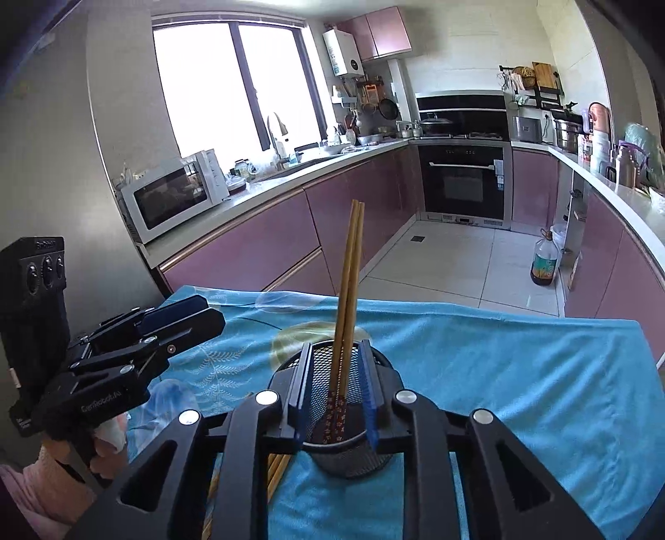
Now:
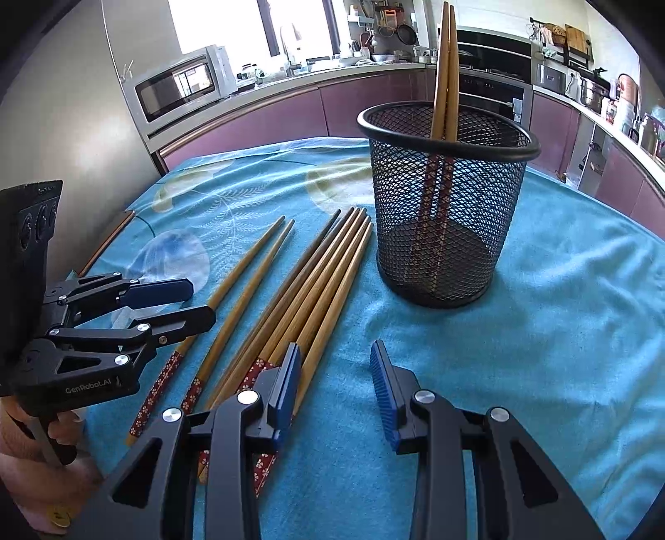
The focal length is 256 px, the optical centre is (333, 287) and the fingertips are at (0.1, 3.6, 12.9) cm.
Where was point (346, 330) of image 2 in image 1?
[285, 488]
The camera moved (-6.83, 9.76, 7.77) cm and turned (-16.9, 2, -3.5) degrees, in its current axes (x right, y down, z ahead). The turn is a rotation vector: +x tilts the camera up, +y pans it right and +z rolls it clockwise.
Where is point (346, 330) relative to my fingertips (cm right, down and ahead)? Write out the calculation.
In image 1: (285, 488)
Lens distortion: too large to triangulate
Depth by eye ≈ 14.3 cm
Right of the camera = (x - centre x) × depth / focal length = (346 - 333) × 14.3 / 256 = 0.7 cm
Down from the camera = (y - centre y) × depth / focal length = (330 - 287) × 14.3 / 256 = 2.4 cm
From the fingertips = (right, down, depth) - fingertips = (0.7, 2.4, 14.3) - (0.1, 3.6, 12.9) = (0.6, -1.2, 1.4) cm
If I closed now, would that point be between the fingertips? no
